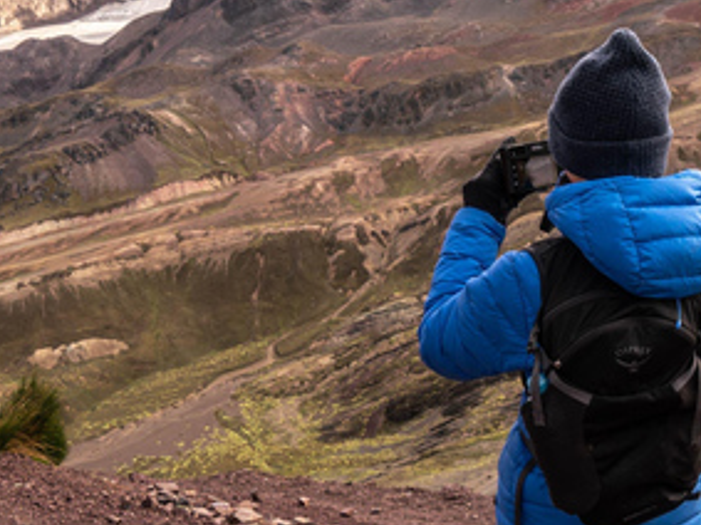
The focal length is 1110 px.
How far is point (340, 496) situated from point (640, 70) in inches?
412

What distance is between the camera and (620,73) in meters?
4.08

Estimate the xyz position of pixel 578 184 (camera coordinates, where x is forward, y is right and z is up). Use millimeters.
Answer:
(4037, 843, 289)

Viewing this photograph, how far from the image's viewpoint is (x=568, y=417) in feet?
12.5

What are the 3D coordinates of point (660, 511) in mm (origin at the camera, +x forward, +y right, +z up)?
(3878, 1126, -909)

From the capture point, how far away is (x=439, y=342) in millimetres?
4179

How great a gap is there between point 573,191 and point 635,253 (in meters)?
0.35

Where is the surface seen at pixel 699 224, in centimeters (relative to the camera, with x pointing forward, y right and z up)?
(393, 128, 15)

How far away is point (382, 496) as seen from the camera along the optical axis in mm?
14406

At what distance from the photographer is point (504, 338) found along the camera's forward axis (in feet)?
13.2

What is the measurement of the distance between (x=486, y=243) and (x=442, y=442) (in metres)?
66.6

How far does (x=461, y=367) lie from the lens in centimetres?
420

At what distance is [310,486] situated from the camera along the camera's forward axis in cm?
1438

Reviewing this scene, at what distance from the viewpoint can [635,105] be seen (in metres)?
4.04

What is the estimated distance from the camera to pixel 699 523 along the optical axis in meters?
4.07

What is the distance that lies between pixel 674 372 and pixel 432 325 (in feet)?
3.12
